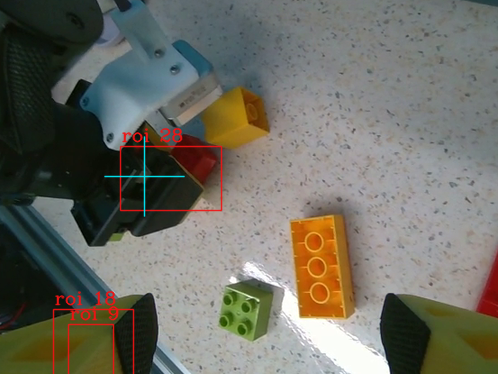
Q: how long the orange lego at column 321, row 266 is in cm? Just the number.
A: 6.3
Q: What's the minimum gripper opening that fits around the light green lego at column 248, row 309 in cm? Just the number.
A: 3.5
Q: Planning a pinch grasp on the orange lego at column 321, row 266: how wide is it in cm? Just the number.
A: 3.6
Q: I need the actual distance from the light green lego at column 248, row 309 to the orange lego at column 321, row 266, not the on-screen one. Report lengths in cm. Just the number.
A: 6.5
